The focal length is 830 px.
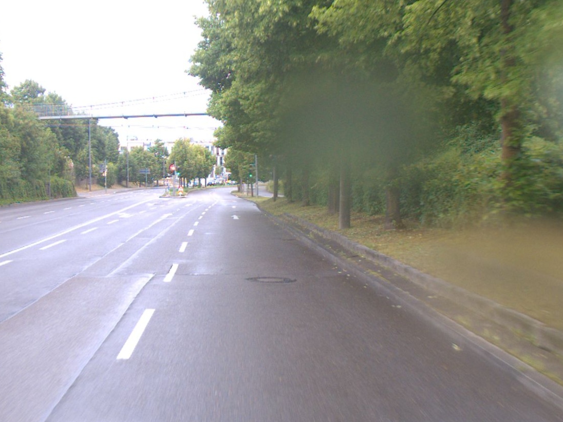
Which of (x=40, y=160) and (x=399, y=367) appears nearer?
(x=399, y=367)

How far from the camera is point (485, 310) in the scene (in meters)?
9.13

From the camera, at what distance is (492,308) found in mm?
8846

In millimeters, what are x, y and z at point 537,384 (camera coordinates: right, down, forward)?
(1926, 1250, 6358)

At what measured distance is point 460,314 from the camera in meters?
9.03

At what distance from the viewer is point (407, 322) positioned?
956 cm

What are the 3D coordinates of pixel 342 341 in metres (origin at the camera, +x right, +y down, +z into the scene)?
(0.62, 1.24, 8.36)

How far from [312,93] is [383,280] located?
56.0 ft

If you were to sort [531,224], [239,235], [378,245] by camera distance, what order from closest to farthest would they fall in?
[531,224], [378,245], [239,235]

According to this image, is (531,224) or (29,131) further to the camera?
(29,131)

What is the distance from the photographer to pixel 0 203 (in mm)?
45071

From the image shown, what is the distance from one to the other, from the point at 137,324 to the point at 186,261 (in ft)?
25.1

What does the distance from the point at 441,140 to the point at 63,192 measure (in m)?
38.8

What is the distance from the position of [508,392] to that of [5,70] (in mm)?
70178

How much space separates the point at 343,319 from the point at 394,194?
33.0 feet

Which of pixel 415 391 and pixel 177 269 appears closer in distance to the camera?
pixel 415 391

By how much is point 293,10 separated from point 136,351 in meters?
10.7

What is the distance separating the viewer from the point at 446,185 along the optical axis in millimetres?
17093

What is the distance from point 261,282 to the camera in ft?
43.4

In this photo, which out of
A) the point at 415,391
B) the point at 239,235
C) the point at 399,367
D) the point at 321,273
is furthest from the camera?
the point at 239,235

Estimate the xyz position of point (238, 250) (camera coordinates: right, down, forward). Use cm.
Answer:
(-101, 89, 1959)

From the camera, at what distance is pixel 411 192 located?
20.0 metres

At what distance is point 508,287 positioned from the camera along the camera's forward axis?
9820 mm
